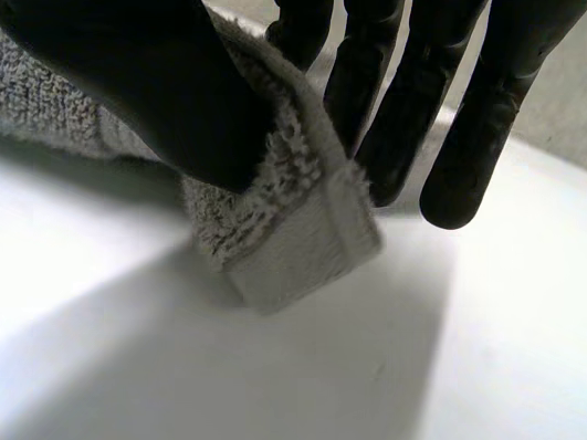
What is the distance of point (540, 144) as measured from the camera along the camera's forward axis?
56.8cm

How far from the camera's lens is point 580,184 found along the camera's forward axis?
44.8cm

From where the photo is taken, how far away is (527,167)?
426 mm

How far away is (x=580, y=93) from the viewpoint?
53.0 centimetres

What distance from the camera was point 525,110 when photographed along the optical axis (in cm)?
56.2

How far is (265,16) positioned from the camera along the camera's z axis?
0.67m
